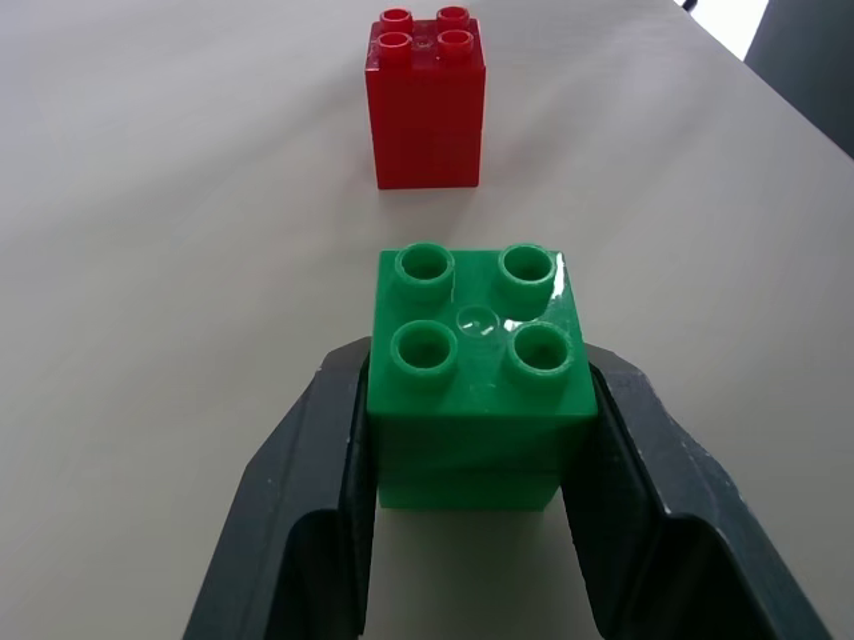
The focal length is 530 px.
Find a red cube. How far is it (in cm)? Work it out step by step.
Pixel: (424, 70)
Endpoints: (369, 99), (484, 96)
Apparent span = √((484 − 369)² + (99 − 96)²) = 115 px
Real span ≈ 3.2 cm
Distance = focal length × real span ÷ apparent span = 530 × 3.2 ÷ 115 = 14.7 cm
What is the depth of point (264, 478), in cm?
6.1
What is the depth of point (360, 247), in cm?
14.9
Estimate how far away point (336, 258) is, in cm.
14.7
